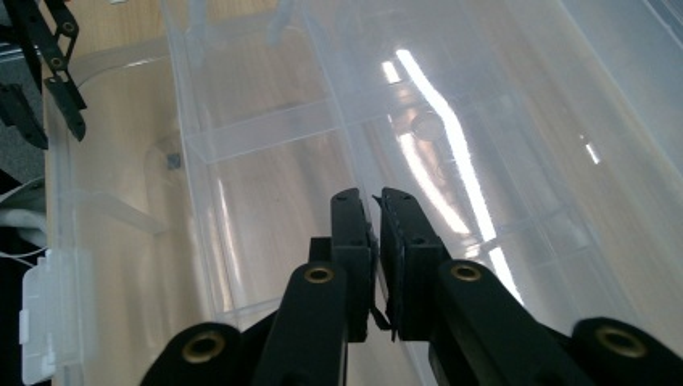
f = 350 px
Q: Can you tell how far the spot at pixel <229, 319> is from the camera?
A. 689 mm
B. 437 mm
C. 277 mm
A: C
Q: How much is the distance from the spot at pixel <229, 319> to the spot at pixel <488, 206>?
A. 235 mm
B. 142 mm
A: A
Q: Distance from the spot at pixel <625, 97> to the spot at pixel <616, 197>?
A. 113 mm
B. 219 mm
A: A
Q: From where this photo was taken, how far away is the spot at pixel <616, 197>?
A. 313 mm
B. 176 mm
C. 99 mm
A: A
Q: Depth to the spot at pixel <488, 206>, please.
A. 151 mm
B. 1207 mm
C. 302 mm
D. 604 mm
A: C
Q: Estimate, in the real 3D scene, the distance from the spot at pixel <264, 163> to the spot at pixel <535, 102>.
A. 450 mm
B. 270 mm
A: B
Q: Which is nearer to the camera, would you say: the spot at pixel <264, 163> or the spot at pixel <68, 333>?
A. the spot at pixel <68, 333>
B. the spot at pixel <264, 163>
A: A
